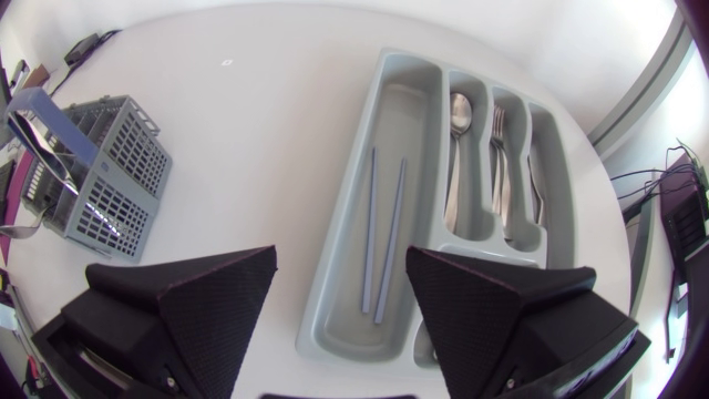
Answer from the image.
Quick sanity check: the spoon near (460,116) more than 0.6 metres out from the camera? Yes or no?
no
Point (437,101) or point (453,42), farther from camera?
point (453,42)
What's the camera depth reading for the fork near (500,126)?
around 0.303 metres
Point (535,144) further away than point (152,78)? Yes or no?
no
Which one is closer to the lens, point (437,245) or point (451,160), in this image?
point (437,245)
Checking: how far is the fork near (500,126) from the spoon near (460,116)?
around 0.070 metres
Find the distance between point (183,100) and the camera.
around 0.324 metres
